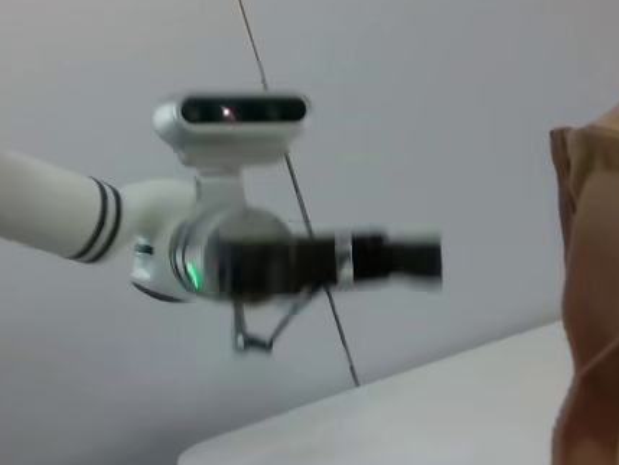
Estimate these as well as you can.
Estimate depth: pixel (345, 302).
Approximately 0.908 meters
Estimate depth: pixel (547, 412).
Approximately 0.703 meters
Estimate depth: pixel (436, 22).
Approximately 0.904 meters
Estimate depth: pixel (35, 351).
Approximately 0.855 meters
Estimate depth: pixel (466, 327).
Approximately 0.937 meters
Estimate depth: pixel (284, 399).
Approximately 0.903 meters
